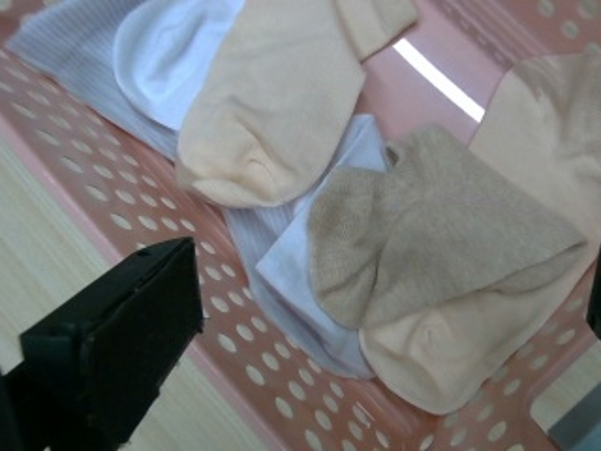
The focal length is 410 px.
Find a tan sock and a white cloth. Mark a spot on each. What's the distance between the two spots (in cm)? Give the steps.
Tan sock: pixel (556, 138), depth ≈ 20.1 cm
White cloth: pixel (171, 32), depth ≈ 21.3 cm
Offset across the image ≈ 20.4 cm
Depth offset = 21.3 − 20.1 = 1.2 cm
Total distance = √(offset across the image² + depth offset²) = √(20.4² + 1.2²) = 20.4 cm
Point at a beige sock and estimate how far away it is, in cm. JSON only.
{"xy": [269, 115], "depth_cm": 19.4}
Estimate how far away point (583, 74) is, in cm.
19.0
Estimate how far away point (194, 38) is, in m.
0.217
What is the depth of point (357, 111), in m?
0.214
